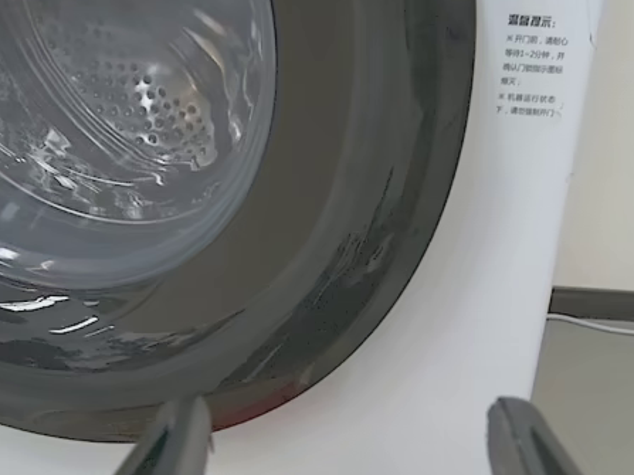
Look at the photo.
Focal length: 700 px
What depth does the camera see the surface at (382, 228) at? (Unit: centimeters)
36 centimeters
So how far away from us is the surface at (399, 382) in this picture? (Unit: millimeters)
455 millimeters
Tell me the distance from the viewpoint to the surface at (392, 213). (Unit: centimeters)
35 centimeters
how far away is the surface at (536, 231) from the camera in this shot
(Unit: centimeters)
39 centimeters
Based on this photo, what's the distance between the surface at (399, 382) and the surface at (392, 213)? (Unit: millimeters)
149 millimeters
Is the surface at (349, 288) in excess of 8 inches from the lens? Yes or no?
yes
